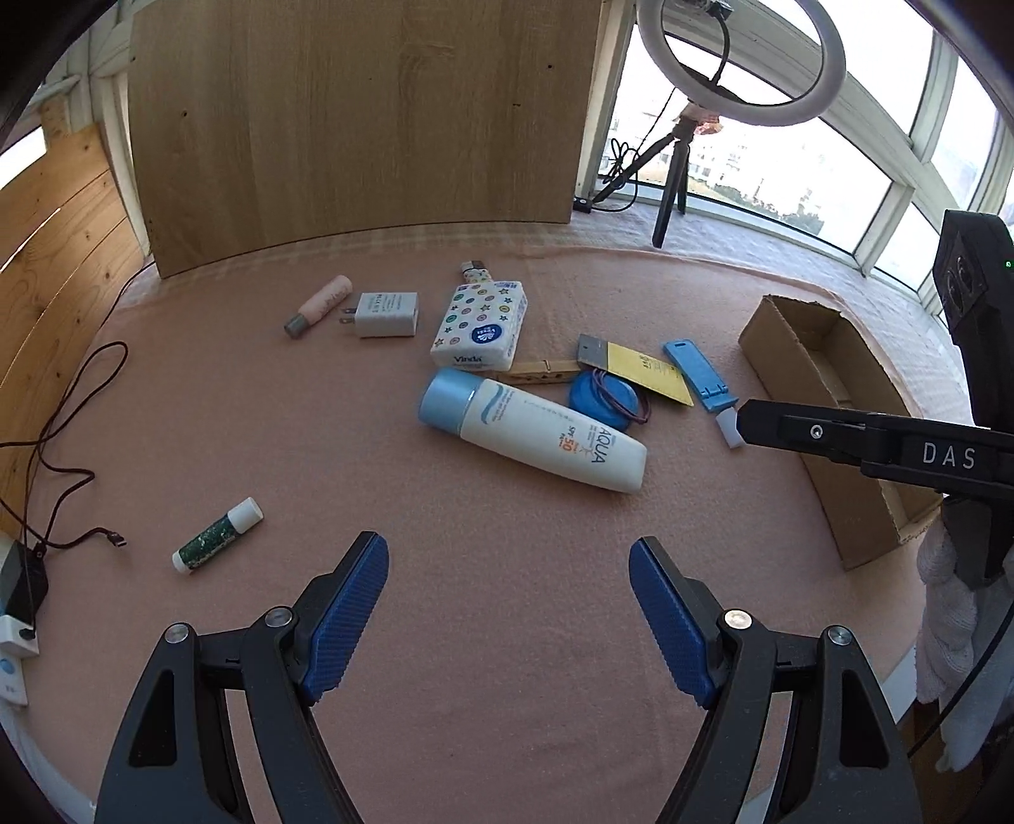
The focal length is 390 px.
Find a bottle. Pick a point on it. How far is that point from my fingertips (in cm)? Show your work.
Where the fingertips would meet: pixel (508, 534), depth ≈ 13.1 cm
Bottle: pixel (540, 433), depth ≈ 22.7 cm
Ahead = object depth - fingertip depth = 22.7 - 13.1 = 9.6 cm
Right of the fingertips ≈ 1.8 cm
Down from the fingertips ≈ -3.5 cm
Distance = √(ahead² + right² + down²) = √(9.6² + 1.8² + (-3.5)²) = 10.4 cm
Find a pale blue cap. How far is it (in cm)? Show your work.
Position in the image: (449, 396)
Edge pixels: (435, 427), (461, 371)
Size in pixels = √((461 - 435)² + (427 - 371)²) = 62 px
Actual size ≈ 3.9 cm
Depth = focal length · actual size / size in pixels = 390 · 3.9 / 62 = 24.5 cm
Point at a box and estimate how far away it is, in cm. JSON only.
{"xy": [480, 327], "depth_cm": 25.9}
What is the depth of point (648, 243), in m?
0.444
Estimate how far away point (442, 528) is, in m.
0.215
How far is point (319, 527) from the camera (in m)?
0.205
